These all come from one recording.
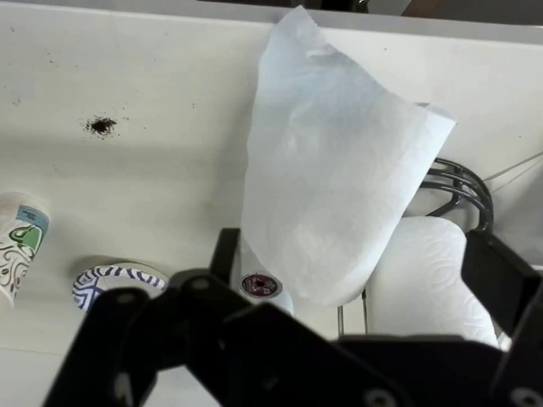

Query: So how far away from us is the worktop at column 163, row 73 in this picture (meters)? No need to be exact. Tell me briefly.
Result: Roughly 0.35 meters.
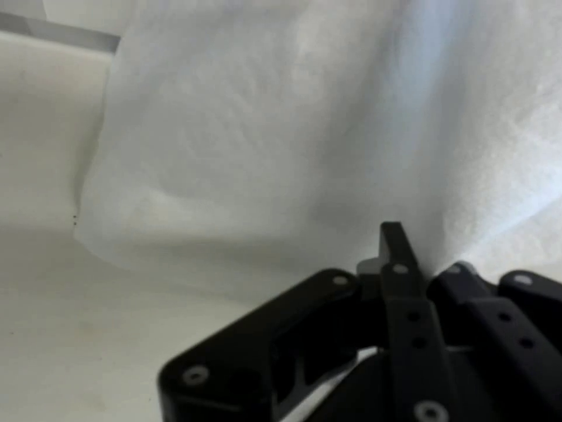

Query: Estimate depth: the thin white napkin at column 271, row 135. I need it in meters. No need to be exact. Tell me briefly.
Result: Roughly 0.17 meters from the viewpoint.
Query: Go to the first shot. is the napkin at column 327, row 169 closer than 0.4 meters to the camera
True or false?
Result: True.
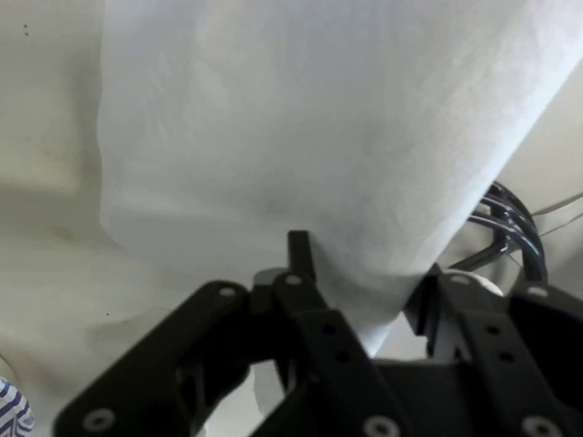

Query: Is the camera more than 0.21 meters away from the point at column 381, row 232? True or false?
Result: False.
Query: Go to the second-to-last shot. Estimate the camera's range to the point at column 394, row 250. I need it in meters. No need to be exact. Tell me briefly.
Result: Looks like 0.14 meters.
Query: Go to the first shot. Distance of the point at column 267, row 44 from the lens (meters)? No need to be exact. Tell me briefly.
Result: 0.33 meters.
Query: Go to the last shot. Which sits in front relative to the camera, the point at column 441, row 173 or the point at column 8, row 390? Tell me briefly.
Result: Should be the point at column 441, row 173.
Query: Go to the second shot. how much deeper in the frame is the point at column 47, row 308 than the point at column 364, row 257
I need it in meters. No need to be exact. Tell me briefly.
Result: Roughly 0.05 meters farther from the camera.
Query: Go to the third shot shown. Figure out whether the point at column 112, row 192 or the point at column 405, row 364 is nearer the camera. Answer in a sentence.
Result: That's the point at column 405, row 364.
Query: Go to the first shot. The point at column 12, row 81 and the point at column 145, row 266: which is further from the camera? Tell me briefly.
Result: Probably the point at column 145, row 266.
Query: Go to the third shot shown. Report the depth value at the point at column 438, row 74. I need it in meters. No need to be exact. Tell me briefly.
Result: Looks like 0.13 meters.
